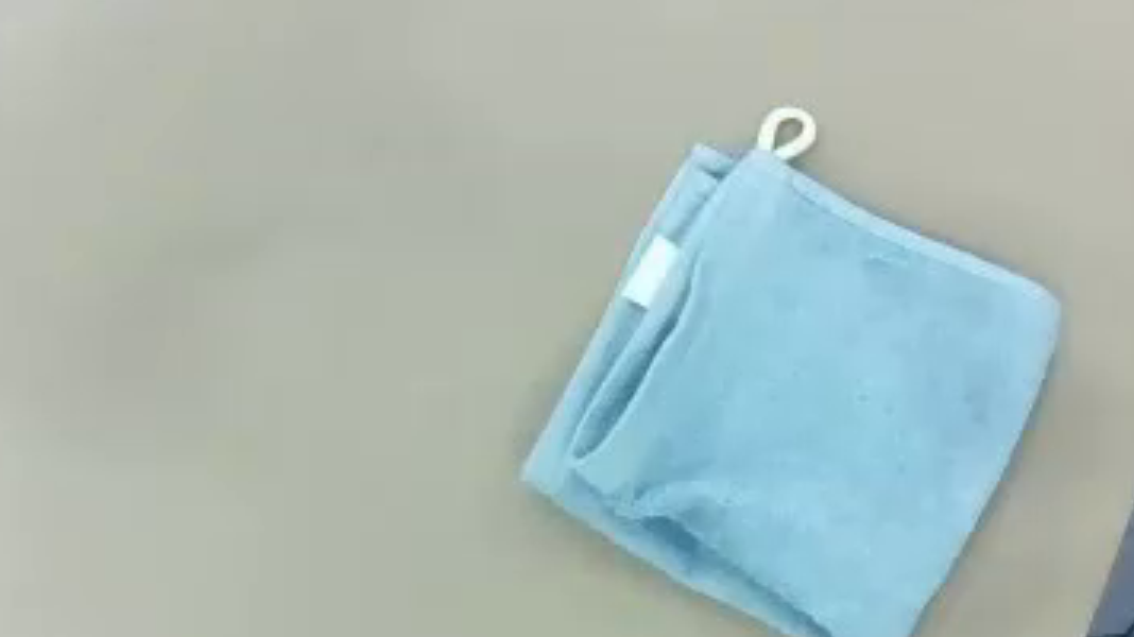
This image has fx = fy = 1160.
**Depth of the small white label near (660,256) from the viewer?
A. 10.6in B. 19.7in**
B. 19.7in

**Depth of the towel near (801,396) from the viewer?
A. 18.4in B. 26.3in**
A. 18.4in

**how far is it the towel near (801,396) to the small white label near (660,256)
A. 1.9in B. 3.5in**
B. 3.5in

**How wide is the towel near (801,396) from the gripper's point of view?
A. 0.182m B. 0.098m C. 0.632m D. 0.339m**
A. 0.182m

